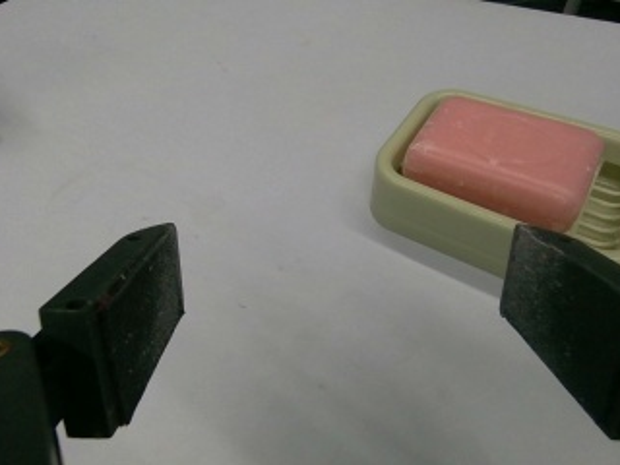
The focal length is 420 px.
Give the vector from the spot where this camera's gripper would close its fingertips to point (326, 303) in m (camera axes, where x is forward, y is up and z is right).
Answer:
(0.087, -0.027, 0.000)

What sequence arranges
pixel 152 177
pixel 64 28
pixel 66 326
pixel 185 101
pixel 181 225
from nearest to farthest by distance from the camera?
pixel 66 326 < pixel 181 225 < pixel 152 177 < pixel 185 101 < pixel 64 28

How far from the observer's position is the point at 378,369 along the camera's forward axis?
17.8cm

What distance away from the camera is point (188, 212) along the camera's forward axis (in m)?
0.24

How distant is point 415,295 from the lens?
0.20 meters

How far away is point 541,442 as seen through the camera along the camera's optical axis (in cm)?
15.5

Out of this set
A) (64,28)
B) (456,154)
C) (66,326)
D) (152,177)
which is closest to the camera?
(66,326)

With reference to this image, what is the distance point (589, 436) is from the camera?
155 mm

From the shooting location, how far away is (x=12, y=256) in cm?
23.7

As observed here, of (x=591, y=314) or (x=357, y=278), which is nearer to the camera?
(x=591, y=314)

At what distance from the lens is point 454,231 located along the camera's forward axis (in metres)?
0.20

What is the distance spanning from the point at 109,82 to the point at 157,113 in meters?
0.07

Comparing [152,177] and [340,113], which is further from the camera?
[340,113]

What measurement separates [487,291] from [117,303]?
17.1cm

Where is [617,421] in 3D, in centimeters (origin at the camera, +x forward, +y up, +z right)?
(7.0, -3.1, 5.1)

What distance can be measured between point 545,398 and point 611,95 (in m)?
0.21

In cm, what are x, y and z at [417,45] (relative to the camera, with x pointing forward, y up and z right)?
(33.0, 14.7, 8.4)

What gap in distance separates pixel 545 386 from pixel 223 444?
0.13 meters

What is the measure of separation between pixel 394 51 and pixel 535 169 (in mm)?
191

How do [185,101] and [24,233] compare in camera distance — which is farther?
[185,101]

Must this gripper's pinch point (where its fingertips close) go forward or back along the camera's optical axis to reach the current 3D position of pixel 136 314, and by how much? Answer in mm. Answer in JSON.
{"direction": "back", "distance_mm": 37}

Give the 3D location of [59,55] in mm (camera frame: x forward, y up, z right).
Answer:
(378, 161, -228)

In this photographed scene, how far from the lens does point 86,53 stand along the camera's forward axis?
377 millimetres

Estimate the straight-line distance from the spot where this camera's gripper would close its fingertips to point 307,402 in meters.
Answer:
0.09

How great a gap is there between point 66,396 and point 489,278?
0.596 feet

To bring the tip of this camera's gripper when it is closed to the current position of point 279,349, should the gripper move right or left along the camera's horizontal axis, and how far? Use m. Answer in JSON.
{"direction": "left", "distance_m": 0.022}

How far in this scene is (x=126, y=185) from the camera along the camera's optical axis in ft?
0.86
